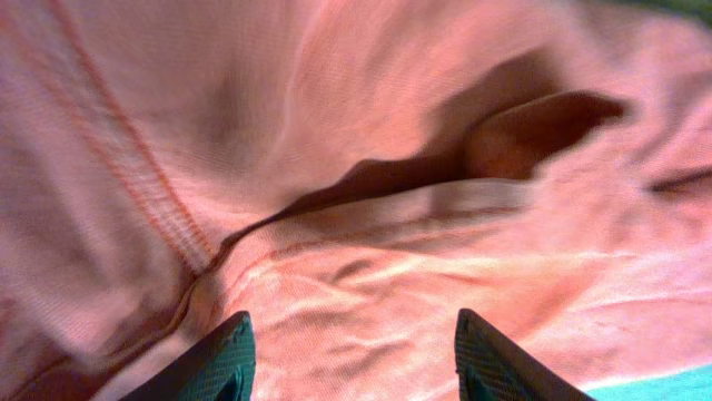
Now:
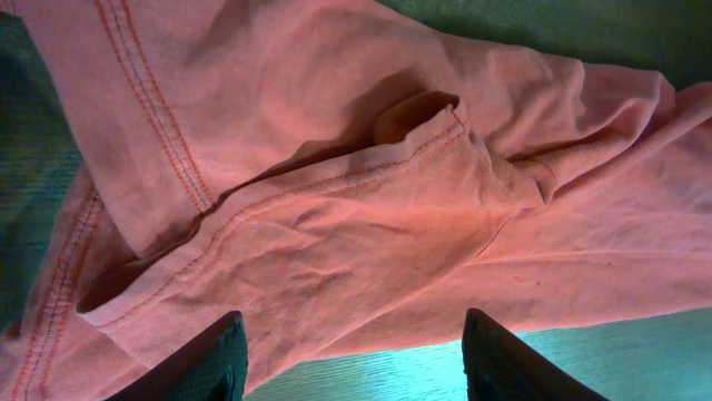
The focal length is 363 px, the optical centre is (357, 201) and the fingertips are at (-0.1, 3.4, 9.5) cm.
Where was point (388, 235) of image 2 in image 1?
[462, 288]
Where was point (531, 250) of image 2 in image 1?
[624, 292]
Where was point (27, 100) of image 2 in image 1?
out of view
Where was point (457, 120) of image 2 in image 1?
[616, 145]
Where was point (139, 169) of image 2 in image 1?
[78, 226]
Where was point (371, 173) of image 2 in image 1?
[468, 220]
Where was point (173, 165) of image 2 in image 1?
[144, 210]
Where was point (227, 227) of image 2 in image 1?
[234, 289]
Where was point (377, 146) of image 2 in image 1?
[484, 180]
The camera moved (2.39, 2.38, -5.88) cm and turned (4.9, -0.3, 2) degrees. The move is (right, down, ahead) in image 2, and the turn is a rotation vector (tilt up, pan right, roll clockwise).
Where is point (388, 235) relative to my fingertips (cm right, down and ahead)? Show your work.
Same point in image 1: (462, 288)
Lens distortion: small
Without the rotation = (462, 288) rotated by (-4.9, 0.3, -2) degrees = (470, 318)
Disparity in y = 318 - 235 = 83 px
Pixels from centre = 318 - 201 = 117 px
Depth = (focal length * move down - pixels from centre * move ahead) / disparity = (363 * 2.38 - 117 * (-5.88)) / 83 = (863.94 - (-687.96)) / 83 = 1551.9 / 83 = 18.7 cm
Right of the camera = (x - centre x) * depth / focal length = (388 - 357) * 18.7 / 363 = 1.6 cm
Down from the camera = (y - centre y) * depth / focal length = (235 - 201) * 18.7 / 363 = 1.8 cm
From the fingertips = (right, down, depth) - fingertips = (1.6, 1.8, 18.7) - (-0.1, 3.4, 9.5) = (1.7, -1.6, 9.2) cm
Is that point where the fingertips would close? no
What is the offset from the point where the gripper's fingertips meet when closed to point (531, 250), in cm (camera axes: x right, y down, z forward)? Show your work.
Same point in image 1: (624, 292)
Lens distortion: small
Without the rotation = (624, 292) rotated by (-4.9, 0.3, -2) degrees = (637, 316)
Disparity in x = 637 - 531 = 106 px
Pixels from centre = 637 - 357 = 280 px
Depth = (focal length * move right - pixels from centre * move ahead) / disparity = (363 * 2.39 - 280 * (-5.88)) / 106 = (867.57 - (-1646.4)) / 106 = 2513.97 / 106 = 23.7 cm
Right of the camera = (x - centre x) * depth / focal length = (531 - 357) * 23.7 / 363 = 11.4 cm
Down from the camera = (y - centre y) * depth / focal length = (250 - 201) * 23.7 / 363 = 3.2 cm
From the fingertips = (right, down, depth) - fingertips = (11.4, 3.2, 23.7) - (-0.1, 3.4, 9.5) = (11.5, -0.2, 14.2) cm
Is that point where the fingertips would close? no
